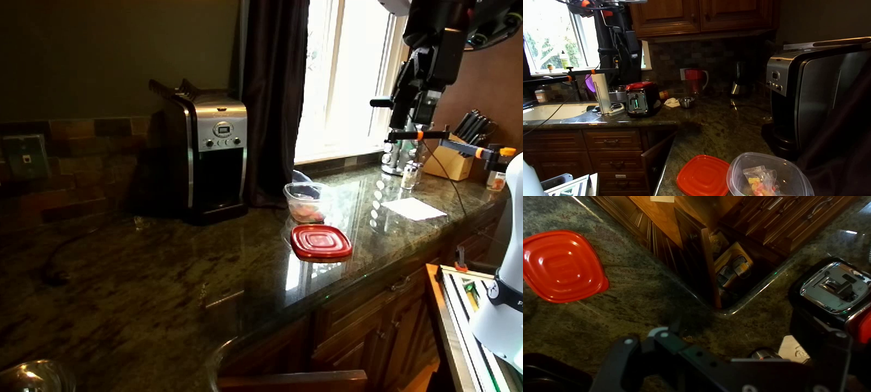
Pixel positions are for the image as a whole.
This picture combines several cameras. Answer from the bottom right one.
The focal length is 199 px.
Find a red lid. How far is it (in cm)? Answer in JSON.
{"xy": [564, 266], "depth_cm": 44.5}
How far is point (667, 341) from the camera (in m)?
0.109
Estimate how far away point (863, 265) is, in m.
0.616
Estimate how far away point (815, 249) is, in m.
0.556
